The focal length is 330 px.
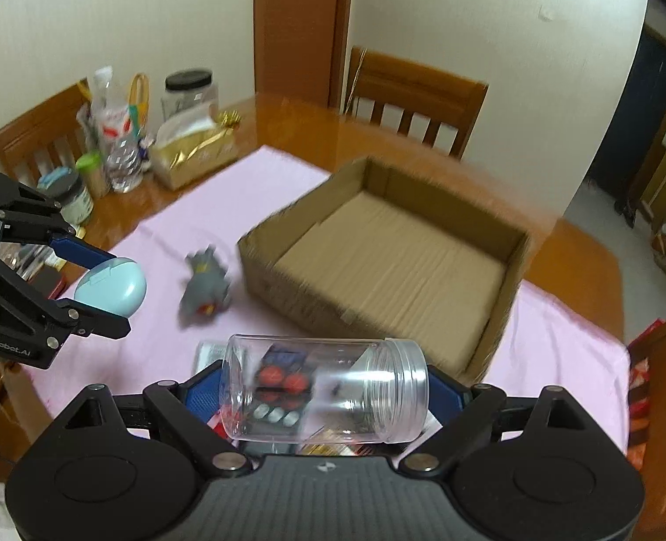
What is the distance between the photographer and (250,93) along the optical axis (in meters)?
1.496

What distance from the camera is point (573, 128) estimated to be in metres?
1.398

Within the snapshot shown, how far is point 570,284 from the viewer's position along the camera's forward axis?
16.17 inches

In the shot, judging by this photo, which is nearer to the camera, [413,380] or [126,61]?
[413,380]

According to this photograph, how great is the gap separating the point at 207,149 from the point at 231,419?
1.589ft

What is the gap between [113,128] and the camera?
39.0 centimetres

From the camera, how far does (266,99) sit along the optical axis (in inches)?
29.78

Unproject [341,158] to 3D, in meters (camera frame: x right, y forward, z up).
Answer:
(0.015, 0.563, 0.201)

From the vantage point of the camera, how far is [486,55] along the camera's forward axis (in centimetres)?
145.9

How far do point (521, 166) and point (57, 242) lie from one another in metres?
2.244

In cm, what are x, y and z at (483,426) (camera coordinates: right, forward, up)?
(3.7, 6.6, -3.7)

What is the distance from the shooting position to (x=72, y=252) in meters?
0.166

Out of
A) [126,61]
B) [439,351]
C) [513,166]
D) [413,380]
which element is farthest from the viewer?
[513,166]

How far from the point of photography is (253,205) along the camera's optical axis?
456 millimetres

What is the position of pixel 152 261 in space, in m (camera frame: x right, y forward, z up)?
(-0.231, 0.374, 0.015)

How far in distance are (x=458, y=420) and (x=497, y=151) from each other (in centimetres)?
220.1

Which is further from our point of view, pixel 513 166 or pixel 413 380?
pixel 513 166

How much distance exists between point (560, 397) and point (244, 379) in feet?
0.348

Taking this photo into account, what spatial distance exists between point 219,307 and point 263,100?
64.3 centimetres

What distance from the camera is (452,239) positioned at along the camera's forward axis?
1.394 feet

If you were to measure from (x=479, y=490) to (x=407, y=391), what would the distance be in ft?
0.223

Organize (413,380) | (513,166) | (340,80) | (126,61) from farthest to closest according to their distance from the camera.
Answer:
1. (340,80)
2. (513,166)
3. (126,61)
4. (413,380)

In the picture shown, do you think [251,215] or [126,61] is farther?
[126,61]
